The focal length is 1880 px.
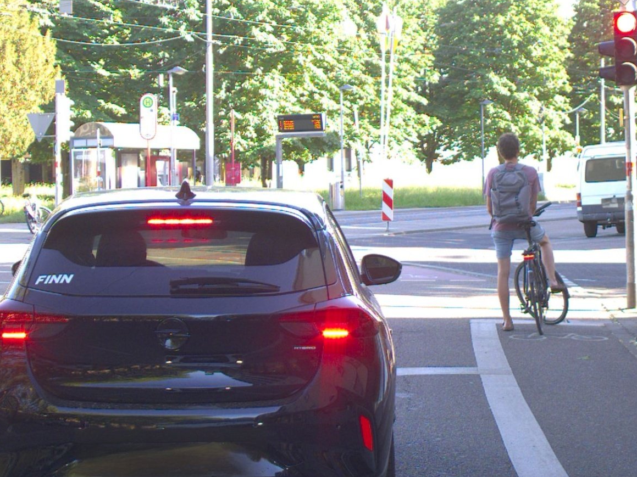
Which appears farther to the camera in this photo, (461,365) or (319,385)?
(461,365)

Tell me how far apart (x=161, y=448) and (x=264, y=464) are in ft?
1.26

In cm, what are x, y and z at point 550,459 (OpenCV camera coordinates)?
(124, 117, 1007)

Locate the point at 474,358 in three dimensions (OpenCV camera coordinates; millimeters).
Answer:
(1278, 976, 15429)

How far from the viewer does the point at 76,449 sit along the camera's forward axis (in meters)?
6.92

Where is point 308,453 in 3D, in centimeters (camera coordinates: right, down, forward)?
(-4, 78, 690)

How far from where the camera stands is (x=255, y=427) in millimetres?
6859

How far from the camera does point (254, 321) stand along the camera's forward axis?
698 cm

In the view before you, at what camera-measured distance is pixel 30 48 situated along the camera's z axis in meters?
62.8

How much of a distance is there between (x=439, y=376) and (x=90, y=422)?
730cm

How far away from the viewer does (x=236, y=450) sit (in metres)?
6.93

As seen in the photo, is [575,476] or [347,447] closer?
[347,447]

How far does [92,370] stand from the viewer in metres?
7.02

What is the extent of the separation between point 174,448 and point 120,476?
0.22 m

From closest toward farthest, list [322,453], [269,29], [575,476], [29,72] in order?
[322,453], [575,476], [29,72], [269,29]

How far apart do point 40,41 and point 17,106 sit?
2308 millimetres

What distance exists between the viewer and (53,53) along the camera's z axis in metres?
63.6

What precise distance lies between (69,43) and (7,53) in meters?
2.88

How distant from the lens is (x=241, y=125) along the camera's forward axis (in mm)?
75792

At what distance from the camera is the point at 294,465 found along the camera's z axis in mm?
7070

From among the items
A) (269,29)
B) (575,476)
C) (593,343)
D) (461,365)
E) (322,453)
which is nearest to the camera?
(322,453)

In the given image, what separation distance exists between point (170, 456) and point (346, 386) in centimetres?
70

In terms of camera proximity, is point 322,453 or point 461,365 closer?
point 322,453
